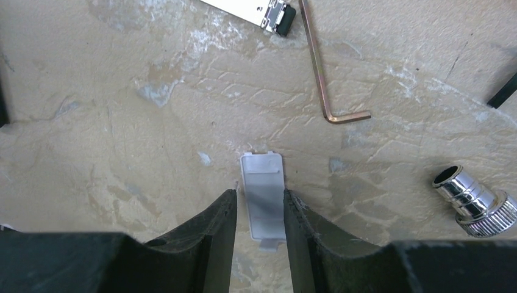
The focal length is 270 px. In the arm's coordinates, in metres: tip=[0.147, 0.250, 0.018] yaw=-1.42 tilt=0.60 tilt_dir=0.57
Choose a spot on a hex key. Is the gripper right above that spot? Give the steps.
Hex key: pixel (363, 115)
Going straight down, the gripper lands at: (263, 192)
Gap right in the image ≈ 0.051 m
Gap up in the image ≈ 0.047 m
Image right, in the arm's axes = (cos(yaw), sin(yaw)) = (cos(-1.42), sin(-1.42)) = (0.150, -0.989)
Image up, in the arm's axes = (-sin(yaw), cos(yaw)) = (0.989, 0.150)
Move = gap right × image right + gap up × image up = 0.051 × (0.150, -0.989) + 0.047 × (0.989, 0.150) = (0.054, -0.043) m
Target = tip + move = (0.147, 0.250) + (0.054, -0.043) = (0.201, 0.207) m
Length of the move = √(0.054² + (-0.043)²) = 0.069 m
Lined up (within 0.02 m)? 0.069 ≥ 0.02, so no
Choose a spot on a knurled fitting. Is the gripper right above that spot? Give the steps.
Knurled fitting: pixel (485, 207)
Going straight down, the gripper lands at: (263, 192)
Gap right in the image ≈ 0.103 m
Gap up in the image ≈ 0.012 m (measured in the arm's xy plane; from this camera angle, the point appears below the landing spot)
Image right, in the arm's axes = (cos(yaw), sin(yaw)) = (cos(-1.42), sin(-1.42)) = (0.150, -0.989)
Image up, in the arm's axes = (-sin(yaw), cos(yaw)) = (0.989, 0.150)
Move = gap right × image right + gap up × image up = 0.103 × (0.150, -0.989) + 0.012 × (0.989, 0.150) = (0.027, -0.100) m
Target = tip + move = (0.147, 0.250) + (0.027, -0.100) = (0.174, 0.150) m
Length of the move = √(0.027² + (-0.100)²) = 0.104 m
Lined up (within 0.02 m)? 0.104 ≥ 0.02, so no
